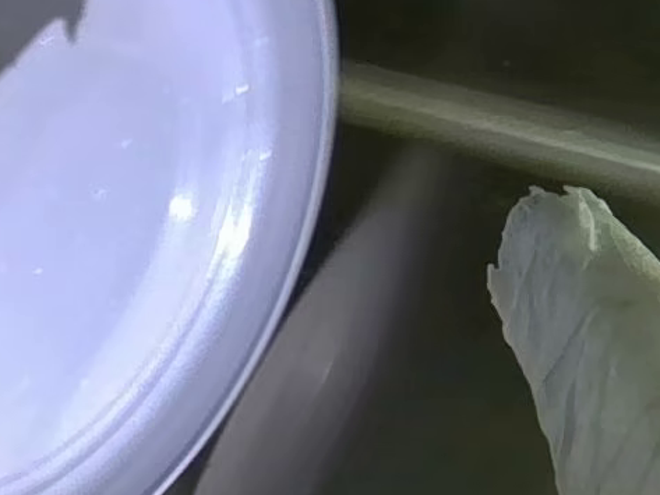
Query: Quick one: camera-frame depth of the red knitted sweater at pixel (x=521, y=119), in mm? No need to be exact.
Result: no red knitted sweater in this image
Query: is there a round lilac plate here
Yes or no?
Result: yes
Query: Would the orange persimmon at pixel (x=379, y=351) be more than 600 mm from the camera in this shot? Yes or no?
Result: not found
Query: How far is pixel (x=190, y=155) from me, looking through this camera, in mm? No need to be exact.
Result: 278 mm
